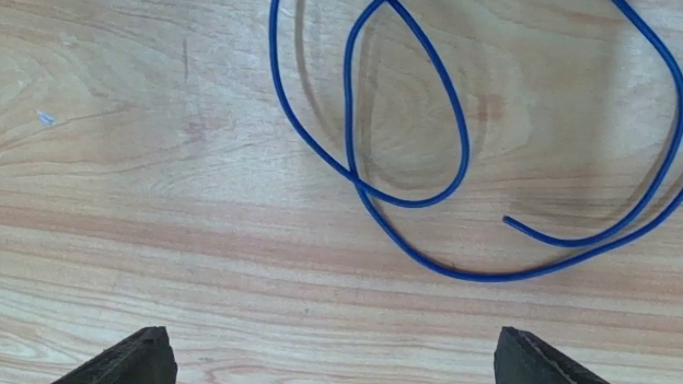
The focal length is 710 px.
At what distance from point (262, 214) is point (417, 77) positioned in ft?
0.192

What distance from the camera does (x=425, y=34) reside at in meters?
0.169

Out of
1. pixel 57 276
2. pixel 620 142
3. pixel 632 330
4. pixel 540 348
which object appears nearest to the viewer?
pixel 540 348

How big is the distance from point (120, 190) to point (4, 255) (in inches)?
2.06

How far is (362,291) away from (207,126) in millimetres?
64

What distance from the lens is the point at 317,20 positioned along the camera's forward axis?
0.173 metres

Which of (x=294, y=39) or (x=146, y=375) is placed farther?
(x=294, y=39)

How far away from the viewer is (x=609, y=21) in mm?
161

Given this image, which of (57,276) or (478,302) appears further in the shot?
(57,276)

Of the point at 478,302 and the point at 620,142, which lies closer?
the point at 620,142

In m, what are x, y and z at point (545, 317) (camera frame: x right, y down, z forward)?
(0.057, 0.035, 0.196)

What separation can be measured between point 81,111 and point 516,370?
5.32 inches

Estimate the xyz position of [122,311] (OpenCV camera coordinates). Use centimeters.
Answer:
(-7.1, 3.9, 22.5)

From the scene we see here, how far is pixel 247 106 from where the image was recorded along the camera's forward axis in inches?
7.32

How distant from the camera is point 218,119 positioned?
0.189 m

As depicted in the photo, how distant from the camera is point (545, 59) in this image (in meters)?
0.167

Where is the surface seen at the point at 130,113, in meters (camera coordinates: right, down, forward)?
(-0.057, -0.021, 0.193)

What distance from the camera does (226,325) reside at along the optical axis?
21.9 cm

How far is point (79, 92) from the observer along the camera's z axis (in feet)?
0.635

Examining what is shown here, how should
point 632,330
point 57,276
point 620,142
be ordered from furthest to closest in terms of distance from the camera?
point 57,276
point 632,330
point 620,142

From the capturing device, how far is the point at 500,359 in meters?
0.142

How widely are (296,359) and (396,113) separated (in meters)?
0.087

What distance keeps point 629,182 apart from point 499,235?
0.114 feet
